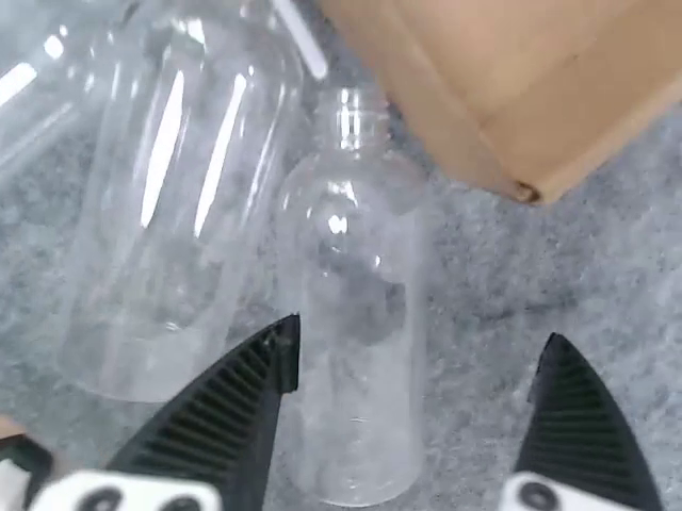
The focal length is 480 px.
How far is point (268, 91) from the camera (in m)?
0.14
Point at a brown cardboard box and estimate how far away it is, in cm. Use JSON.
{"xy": [519, 93], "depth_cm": 14.7}
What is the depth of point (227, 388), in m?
0.10
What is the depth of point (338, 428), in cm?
17.1
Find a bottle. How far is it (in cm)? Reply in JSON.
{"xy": [352, 242], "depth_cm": 15.2}
